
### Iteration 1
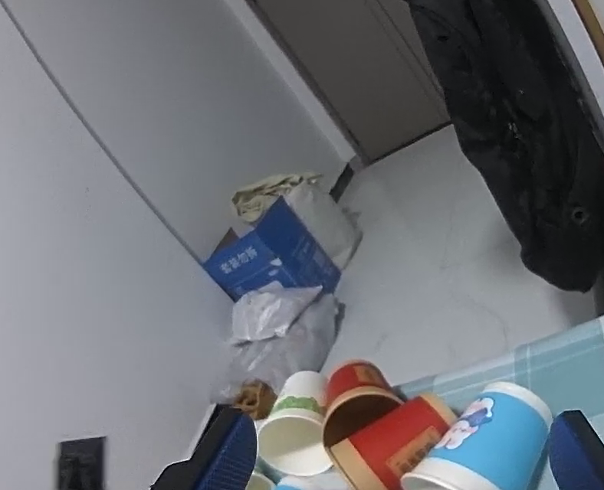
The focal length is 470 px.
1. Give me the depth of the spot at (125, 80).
Around 1.63 m.
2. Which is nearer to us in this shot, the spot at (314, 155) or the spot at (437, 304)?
the spot at (437, 304)
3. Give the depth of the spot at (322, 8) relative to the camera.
About 2.28 m.

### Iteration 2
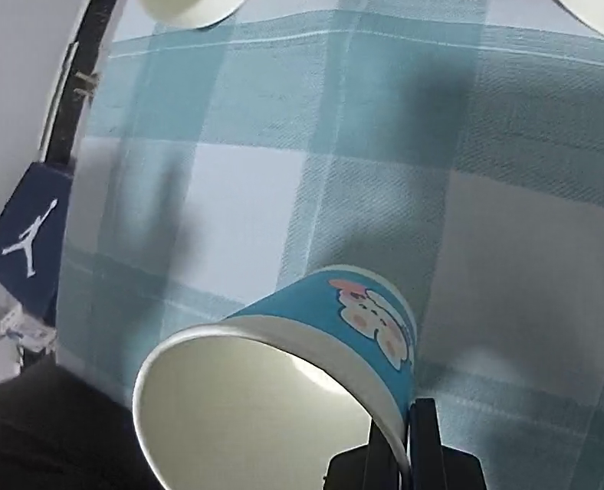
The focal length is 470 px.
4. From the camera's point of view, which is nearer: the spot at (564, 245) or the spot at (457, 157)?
The spot at (564, 245) is nearer.
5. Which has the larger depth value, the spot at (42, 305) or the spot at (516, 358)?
It's the spot at (42, 305).
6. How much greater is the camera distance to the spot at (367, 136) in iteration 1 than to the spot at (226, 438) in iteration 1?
I'd say 2.51 m.
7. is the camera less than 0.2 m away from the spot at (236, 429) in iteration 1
yes
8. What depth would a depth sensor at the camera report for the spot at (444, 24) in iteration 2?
That's 0.18 m.
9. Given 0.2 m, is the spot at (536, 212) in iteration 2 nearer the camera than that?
yes
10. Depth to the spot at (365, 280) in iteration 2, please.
Around 0.15 m.
